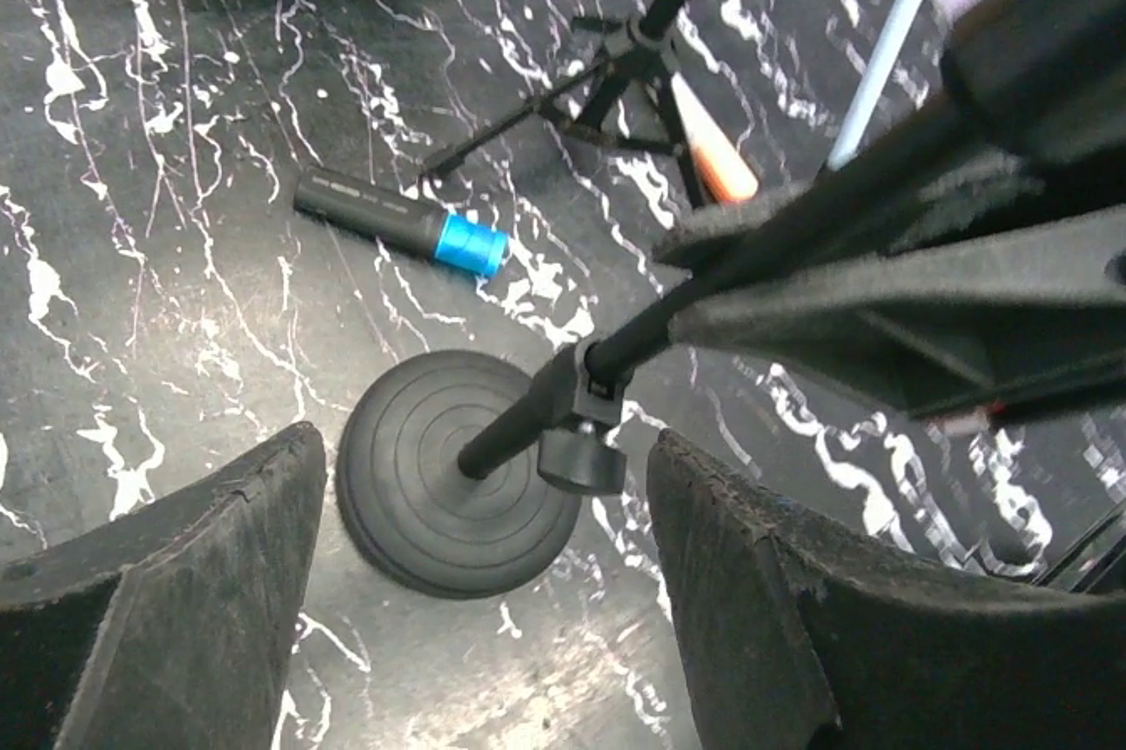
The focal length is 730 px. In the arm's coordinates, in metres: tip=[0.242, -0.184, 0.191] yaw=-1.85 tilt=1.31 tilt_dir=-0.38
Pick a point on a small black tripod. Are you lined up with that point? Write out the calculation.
Small black tripod: at (635, 54)
Where the gripper would land if lowered vertically: (348, 559)
Gap right in the picture: about 0.106 m
Gap up in the picture: about 0.231 m
Picture right, in the arm's axes = (cos(yaw), sin(yaw)) = (cos(-1.85), sin(-1.85)) = (-0.276, -0.961)
Picture up, in the arm's axes = (-sin(yaw), cos(yaw)) = (0.961, -0.276)
Move = gap right * picture right + gap up * picture up = 0.106 * (-0.276, -0.961) + 0.231 * (0.961, -0.276) = (0.193, -0.166) m
Goal = tip + move = (0.242, -0.184) + (0.193, -0.166) = (0.435, -0.350) m
Length of the move = sqrt(0.193^2 + (-0.166)^2) = 0.255 m
Lined up (within 0.02 m)? 0.255 >= 0.02, so no
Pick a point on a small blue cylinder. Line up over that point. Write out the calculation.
Small blue cylinder: at (470, 247)
Where the gripper would land if lowered vertically: (348, 559)
Gap right in the picture: about 0.045 m
Gap up in the picture: about 0.150 m
Picture right, in the arm's axes = (cos(yaw), sin(yaw)) = (cos(-1.85), sin(-1.85)) = (-0.276, -0.961)
Picture up, in the arm's axes = (-sin(yaw), cos(yaw)) = (0.961, -0.276)
Move = gap right * picture right + gap up * picture up = 0.045 * (-0.276, -0.961) + 0.150 * (0.961, -0.276) = (0.132, -0.085) m
Goal = tip + move = (0.242, -0.184) + (0.132, -0.085) = (0.374, -0.269) m
Length of the move = sqrt(0.132^2 + (-0.085)^2) = 0.157 m
Lined up before moving (within 0.02 m)? 0.157 >= 0.02, so no
